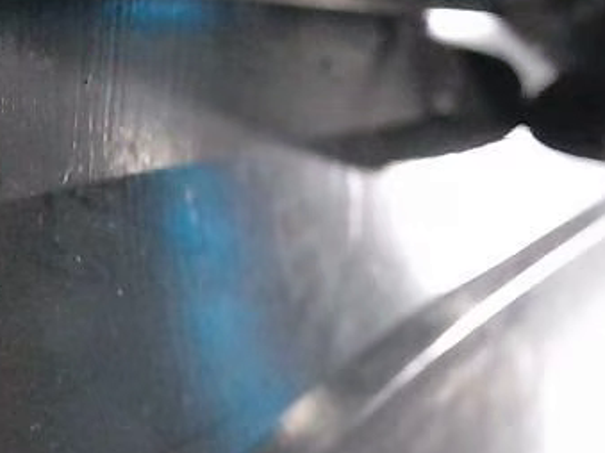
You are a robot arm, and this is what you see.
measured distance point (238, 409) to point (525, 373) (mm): 66
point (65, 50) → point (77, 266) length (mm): 25
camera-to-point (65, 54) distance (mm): 63
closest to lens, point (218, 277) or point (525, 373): point (218, 277)
